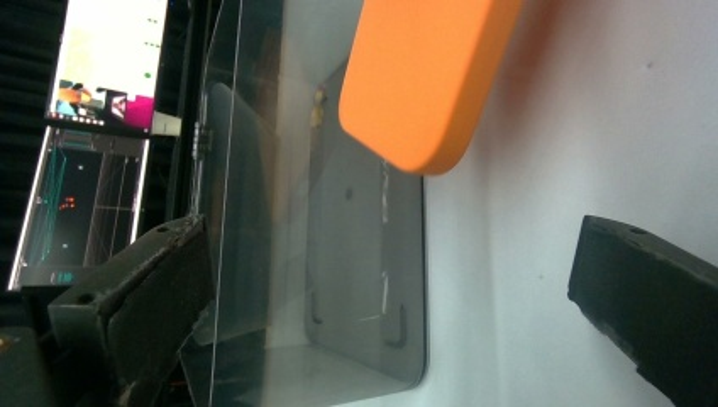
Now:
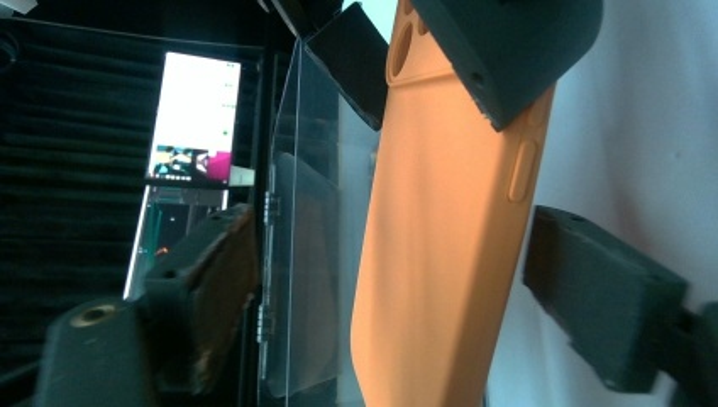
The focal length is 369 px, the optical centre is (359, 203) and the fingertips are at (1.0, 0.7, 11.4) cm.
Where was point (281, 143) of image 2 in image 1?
[216, 74]
